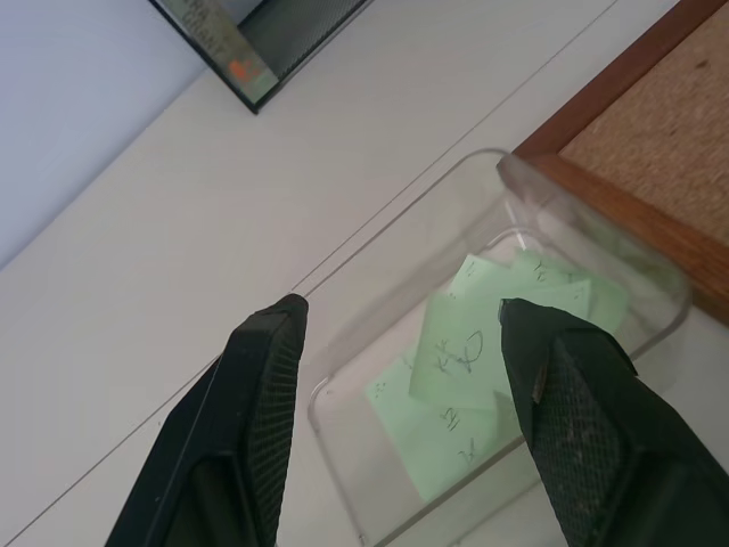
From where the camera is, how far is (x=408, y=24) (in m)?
0.371

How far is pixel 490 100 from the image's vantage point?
27.7 centimetres

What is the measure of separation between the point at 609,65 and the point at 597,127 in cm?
4.0

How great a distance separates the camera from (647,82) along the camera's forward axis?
209mm

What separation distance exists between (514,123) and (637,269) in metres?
0.121

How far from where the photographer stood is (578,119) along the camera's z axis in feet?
0.716

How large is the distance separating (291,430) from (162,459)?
2.8 centimetres

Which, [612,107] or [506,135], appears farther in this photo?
[506,135]

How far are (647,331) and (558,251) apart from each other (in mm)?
53

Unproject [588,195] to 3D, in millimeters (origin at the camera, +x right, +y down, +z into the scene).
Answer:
(99, -37, 196)

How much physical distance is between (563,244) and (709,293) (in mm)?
61

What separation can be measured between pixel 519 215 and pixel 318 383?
0.448 ft

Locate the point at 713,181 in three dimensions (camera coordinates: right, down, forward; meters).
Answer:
(0.137, -0.038, 0.172)

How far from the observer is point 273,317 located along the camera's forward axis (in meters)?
0.082

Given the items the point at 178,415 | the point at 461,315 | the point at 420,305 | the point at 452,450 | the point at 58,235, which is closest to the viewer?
the point at 178,415

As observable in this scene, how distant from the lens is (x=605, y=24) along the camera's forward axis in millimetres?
256

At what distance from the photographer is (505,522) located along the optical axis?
0.523 ft

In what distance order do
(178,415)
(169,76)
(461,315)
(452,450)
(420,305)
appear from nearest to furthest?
(178,415)
(452,450)
(461,315)
(420,305)
(169,76)

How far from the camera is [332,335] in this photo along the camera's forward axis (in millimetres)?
253

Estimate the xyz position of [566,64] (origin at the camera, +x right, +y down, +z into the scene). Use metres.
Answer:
(0.118, -0.125, 0.257)

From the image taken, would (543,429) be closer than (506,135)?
Yes

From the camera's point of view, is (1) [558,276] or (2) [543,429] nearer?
(2) [543,429]

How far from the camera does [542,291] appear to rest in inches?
7.29
